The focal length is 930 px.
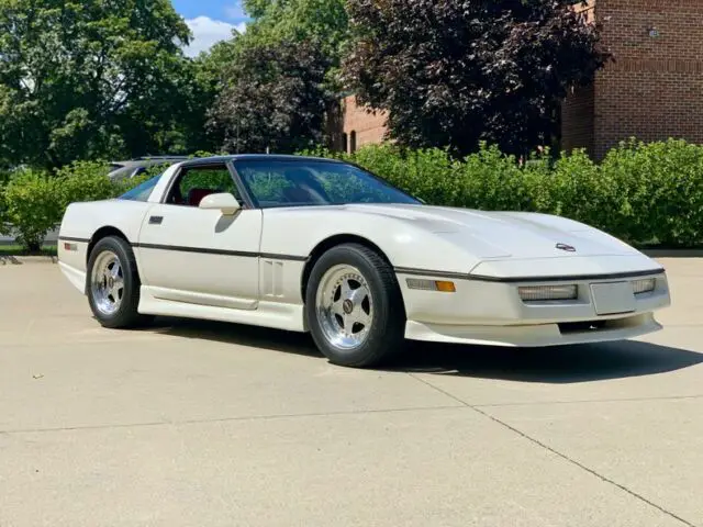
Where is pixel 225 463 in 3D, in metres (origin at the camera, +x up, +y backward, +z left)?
(-0.84, -3.90, 0.53)

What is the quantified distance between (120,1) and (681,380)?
42328 mm

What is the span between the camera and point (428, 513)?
10.9 feet

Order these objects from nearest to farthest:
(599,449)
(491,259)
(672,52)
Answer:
(599,449) < (491,259) < (672,52)

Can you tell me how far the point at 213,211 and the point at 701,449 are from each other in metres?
3.95

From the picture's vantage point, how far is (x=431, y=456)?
13.2ft

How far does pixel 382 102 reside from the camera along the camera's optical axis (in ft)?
69.2

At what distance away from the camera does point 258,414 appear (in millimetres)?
4770

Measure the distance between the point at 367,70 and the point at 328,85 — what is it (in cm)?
1449

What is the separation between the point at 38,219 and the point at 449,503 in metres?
12.1

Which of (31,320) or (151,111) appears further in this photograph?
(151,111)

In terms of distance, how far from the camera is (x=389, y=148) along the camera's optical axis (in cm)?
1683

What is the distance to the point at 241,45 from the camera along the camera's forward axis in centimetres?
4903

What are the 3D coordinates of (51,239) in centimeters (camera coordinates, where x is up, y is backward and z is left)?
(42, -1664, 537)

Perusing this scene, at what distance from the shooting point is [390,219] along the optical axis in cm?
590

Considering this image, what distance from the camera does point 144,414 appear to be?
4.76 metres

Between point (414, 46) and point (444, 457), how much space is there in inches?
659

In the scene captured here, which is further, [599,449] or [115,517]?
[599,449]

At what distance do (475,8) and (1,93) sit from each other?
2639 cm

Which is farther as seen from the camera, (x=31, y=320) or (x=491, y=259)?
(x=31, y=320)

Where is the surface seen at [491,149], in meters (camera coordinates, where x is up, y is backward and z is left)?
(1.94, -15.88, -2.39)

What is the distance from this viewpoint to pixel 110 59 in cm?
4128

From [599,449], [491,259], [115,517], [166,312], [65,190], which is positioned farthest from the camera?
[65,190]
